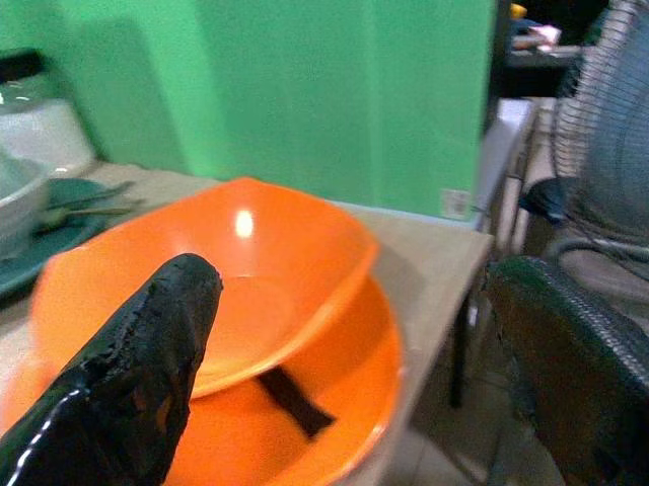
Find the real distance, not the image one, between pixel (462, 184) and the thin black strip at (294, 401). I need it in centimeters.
21.4
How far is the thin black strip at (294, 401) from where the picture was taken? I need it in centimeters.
22.7
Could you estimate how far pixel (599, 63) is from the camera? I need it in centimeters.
49.0
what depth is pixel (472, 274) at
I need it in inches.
12.1
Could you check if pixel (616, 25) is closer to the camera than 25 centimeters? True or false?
False.
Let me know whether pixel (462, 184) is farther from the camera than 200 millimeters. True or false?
True.
